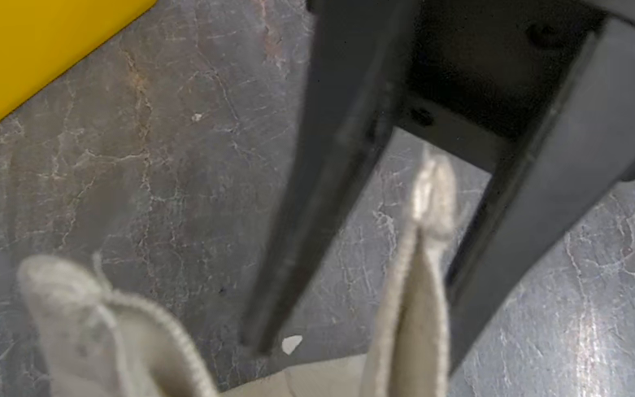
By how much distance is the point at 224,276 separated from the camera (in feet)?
1.02

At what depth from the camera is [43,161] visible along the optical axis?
33.9cm

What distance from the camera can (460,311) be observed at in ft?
0.27

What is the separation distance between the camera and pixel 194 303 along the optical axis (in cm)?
30.7

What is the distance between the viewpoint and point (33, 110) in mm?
350

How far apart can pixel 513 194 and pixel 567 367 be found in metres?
0.24

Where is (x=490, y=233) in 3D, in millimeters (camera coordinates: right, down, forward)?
(27, 5, 84)

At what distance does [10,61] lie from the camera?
32.7 cm

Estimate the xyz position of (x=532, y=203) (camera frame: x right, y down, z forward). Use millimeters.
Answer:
(33, 1, 82)

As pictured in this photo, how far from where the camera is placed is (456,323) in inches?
3.26

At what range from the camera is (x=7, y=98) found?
33.9 cm

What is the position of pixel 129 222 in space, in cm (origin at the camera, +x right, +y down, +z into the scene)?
(-10.9, 1.3, 32.4)

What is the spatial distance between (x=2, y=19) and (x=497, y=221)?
1.045 ft

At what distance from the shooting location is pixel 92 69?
357 mm

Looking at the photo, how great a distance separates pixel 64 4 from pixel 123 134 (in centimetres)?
7.8
